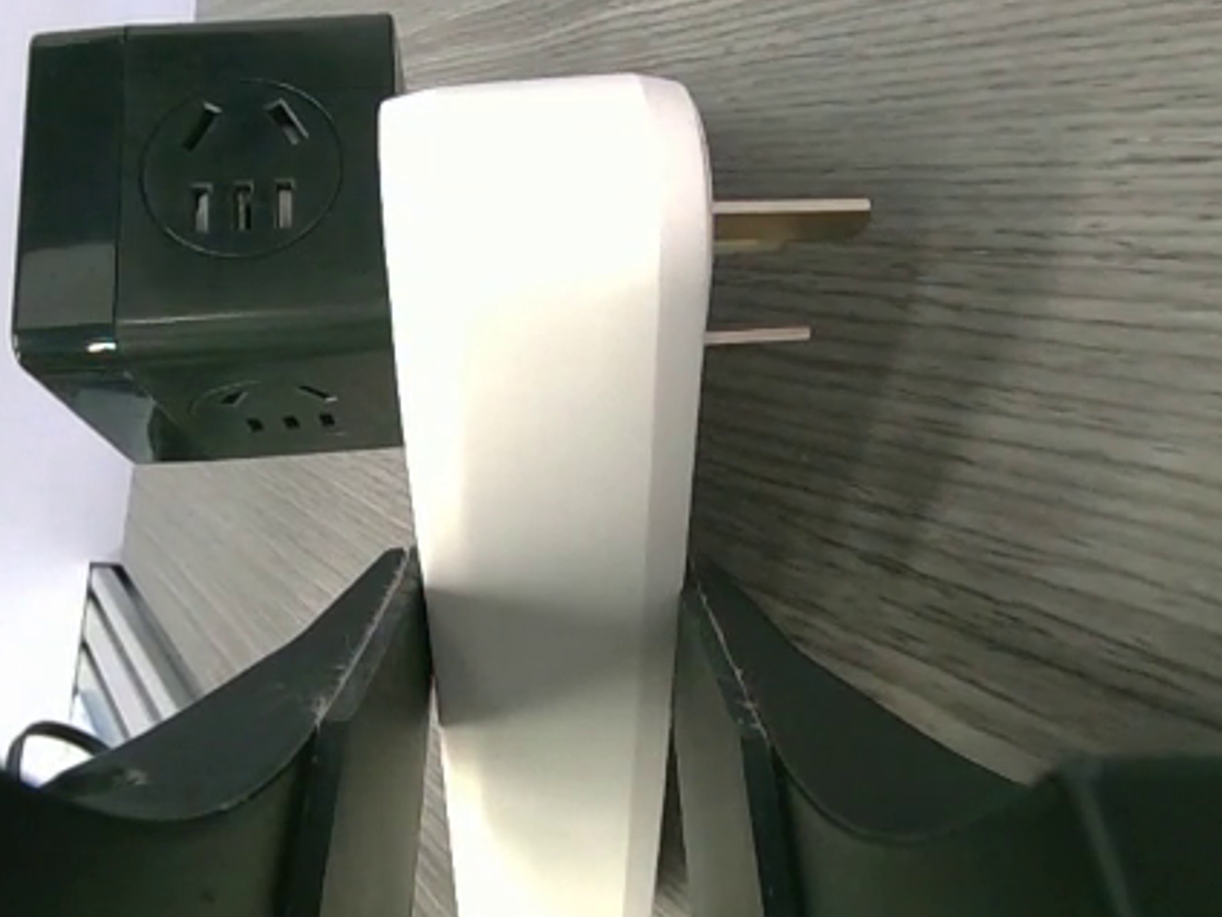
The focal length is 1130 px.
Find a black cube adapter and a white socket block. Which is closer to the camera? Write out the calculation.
Black cube adapter: pixel (200, 312), depth ≈ 16.7 cm
White socket block: pixel (546, 200), depth ≈ 10.6 cm
Compare the depths: 10.6 < 16.7
Closer to the camera: white socket block
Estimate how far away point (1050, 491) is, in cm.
13.4
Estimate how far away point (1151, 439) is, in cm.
12.4
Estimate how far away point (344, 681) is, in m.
0.10
